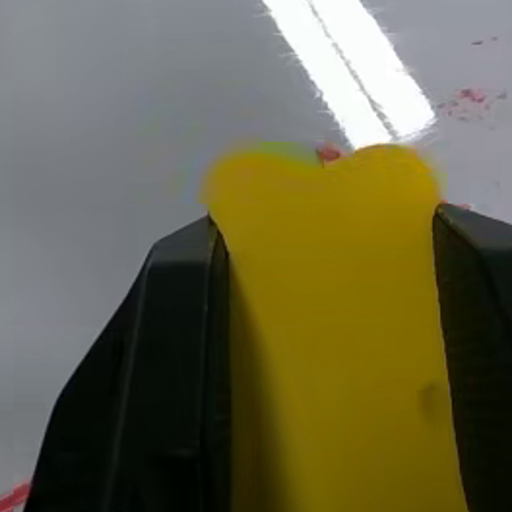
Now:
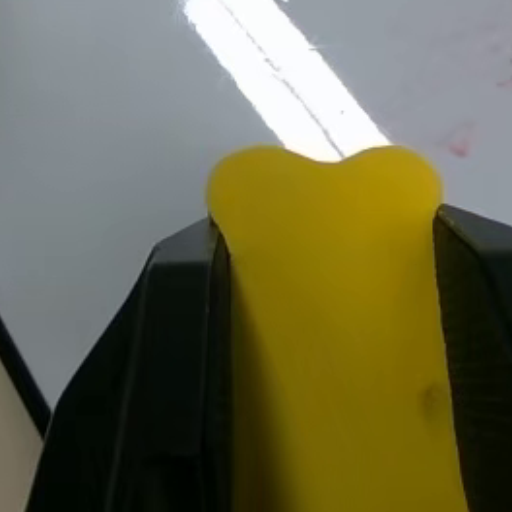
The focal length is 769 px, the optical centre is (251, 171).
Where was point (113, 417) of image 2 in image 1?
on the gripper
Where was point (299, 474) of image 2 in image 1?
moved
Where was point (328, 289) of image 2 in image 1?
moved
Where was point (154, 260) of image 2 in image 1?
on the gripper
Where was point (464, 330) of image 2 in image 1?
on the gripper
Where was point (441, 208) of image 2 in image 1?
on the gripper
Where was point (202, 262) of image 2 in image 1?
on the gripper
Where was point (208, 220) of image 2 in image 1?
on the gripper
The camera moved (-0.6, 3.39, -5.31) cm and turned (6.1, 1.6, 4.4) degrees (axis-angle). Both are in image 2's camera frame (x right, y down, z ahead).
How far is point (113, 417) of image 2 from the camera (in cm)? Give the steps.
Same point in image 1: it moves with the camera, so can't triangulate
Depth by eye ≈ 6.5 cm
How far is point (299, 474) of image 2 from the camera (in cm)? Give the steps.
Same point in image 1: it moved, so can't triangulate
Depth by eye ≈ 8.6 cm
